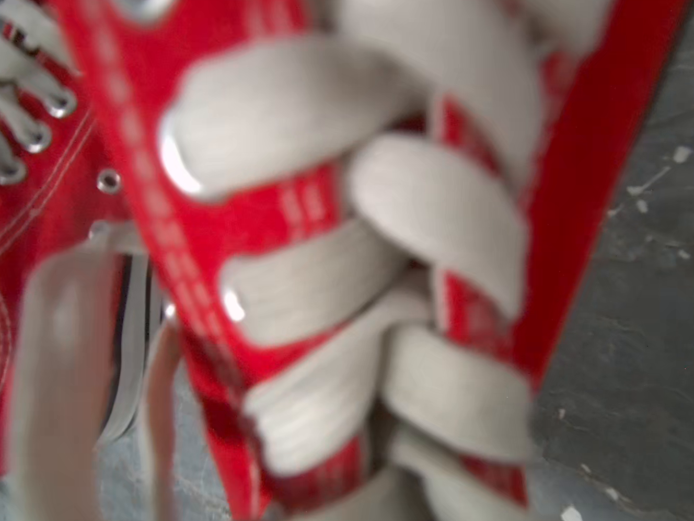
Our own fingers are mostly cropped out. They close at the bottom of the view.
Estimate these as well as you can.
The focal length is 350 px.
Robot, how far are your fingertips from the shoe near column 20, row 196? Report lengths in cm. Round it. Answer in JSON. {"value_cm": 16}
